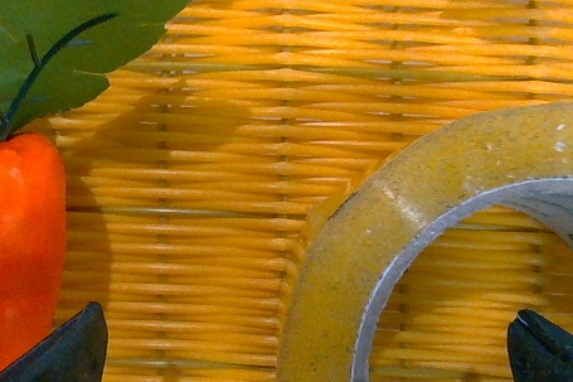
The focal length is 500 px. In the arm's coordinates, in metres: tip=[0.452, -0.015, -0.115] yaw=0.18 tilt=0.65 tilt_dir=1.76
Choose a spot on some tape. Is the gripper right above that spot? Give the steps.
Tape: pixel (340, 288)
Spot straight below the gripper: (301, 324)
Offset right in the image ≈ 0.007 m
Offset up in the image ≈ 0.008 m
Image right, in the arm's axes = (cos(yaw), sin(yaw)) = (cos(0.18), sin(0.18)) = (0.984, 0.179)
Image up, in the arm's axes = (-sin(yaw), cos(yaw)) = (-0.179, 0.984)
Move = offset right × image right + offset up × image up = 0.007 × (0.984, 0.179) + 0.008 × (-0.179, 0.984) = (0.005, 0.009) m
Target = tip + move = (0.452, -0.015) + (0.005, 0.009) = (0.457, -0.006) m
Length of the move = √(0.005² + 0.009²) = 0.010 m
Lined up (within 0.02 m)? 0.010 < 0.02, so yes
